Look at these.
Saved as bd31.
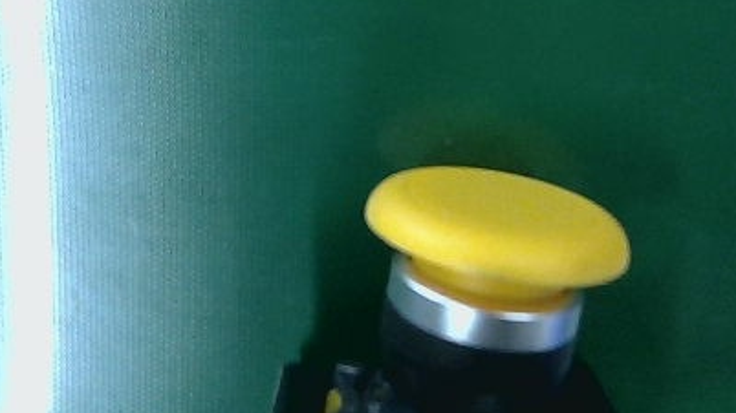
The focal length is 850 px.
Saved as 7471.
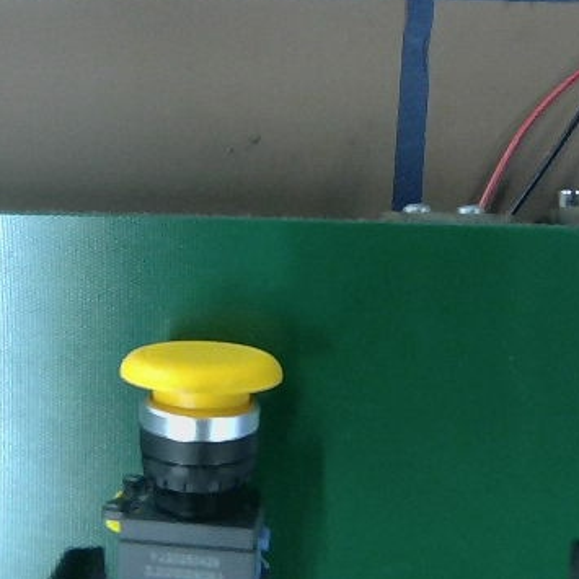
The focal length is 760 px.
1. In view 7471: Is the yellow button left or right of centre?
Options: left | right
left
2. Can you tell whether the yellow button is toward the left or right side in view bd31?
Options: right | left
right
